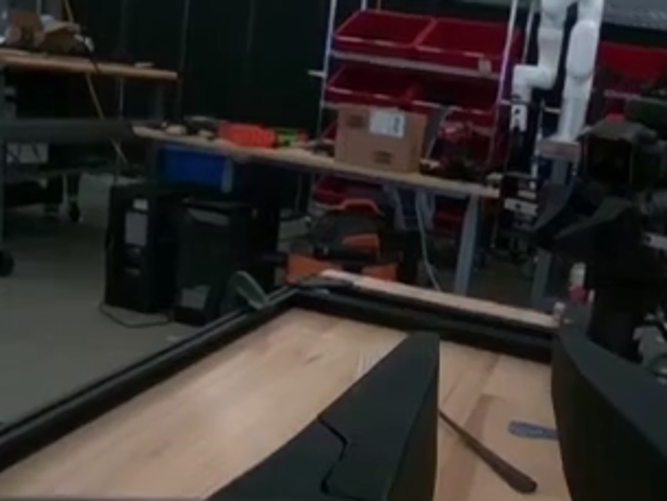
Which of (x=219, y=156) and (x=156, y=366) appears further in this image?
(x=219, y=156)

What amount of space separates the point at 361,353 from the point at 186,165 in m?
3.01

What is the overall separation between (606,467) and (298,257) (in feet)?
9.29

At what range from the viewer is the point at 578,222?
0.56m

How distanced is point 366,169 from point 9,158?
6.809ft

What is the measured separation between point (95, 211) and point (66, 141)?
111.8cm

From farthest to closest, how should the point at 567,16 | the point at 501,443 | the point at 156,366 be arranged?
the point at 567,16 > the point at 156,366 > the point at 501,443

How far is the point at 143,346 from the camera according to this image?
9.494ft

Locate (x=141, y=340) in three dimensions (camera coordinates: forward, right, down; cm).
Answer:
(296.6, -74.9, 35.7)

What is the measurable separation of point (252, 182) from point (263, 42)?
185.2 centimetres

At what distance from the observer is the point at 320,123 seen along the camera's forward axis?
4.63 m

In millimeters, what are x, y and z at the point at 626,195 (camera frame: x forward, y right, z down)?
(564, 245, -46)

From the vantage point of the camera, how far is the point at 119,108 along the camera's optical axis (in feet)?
13.68

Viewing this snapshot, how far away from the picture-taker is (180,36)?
5143 mm

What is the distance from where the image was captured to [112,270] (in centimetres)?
330.3

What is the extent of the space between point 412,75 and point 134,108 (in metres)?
1.66

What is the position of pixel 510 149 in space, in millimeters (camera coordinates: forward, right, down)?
(2827, 726, -411)

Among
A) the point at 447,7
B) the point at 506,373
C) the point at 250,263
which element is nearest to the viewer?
the point at 506,373

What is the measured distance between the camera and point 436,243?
3.48 m

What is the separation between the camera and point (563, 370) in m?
0.10

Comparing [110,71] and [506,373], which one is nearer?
[506,373]

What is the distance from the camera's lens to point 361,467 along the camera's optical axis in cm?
6.5

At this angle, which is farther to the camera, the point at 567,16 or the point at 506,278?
the point at 506,278
